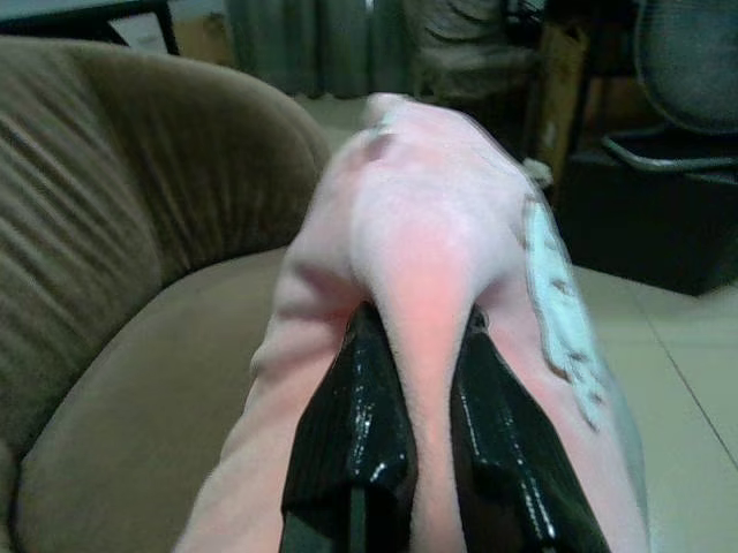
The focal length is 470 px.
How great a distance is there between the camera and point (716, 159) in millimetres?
1011

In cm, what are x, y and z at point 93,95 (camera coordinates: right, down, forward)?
(-36.0, -23.3, 61.5)

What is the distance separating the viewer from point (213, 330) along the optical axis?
58.9 centimetres

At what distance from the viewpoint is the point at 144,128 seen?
0.64 meters

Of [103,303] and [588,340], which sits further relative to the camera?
[103,303]

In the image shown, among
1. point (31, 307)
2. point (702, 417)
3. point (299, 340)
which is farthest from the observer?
point (702, 417)

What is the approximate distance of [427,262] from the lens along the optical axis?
3.19 inches

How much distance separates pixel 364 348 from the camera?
0.07 metres

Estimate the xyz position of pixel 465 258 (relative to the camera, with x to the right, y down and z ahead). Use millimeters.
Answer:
(17, -3, 84)

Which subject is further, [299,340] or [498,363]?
[299,340]

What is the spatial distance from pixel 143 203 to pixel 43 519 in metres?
0.40

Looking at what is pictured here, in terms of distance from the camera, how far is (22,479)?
18.20 inches

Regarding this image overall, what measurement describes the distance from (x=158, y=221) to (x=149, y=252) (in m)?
0.05

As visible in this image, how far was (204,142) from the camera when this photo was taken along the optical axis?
2.225ft

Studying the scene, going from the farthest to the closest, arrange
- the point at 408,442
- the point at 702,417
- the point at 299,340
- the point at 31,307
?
the point at 702,417 > the point at 31,307 > the point at 299,340 > the point at 408,442

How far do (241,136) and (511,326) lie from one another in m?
0.66

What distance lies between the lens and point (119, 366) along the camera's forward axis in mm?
564

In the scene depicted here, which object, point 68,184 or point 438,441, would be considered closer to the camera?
point 438,441

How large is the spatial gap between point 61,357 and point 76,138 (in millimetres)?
269

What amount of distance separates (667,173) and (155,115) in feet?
3.36

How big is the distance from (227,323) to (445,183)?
20.64 inches

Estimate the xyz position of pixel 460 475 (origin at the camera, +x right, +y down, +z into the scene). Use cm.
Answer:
(1.2, 2.6, 6.2)

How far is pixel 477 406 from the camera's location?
64 millimetres
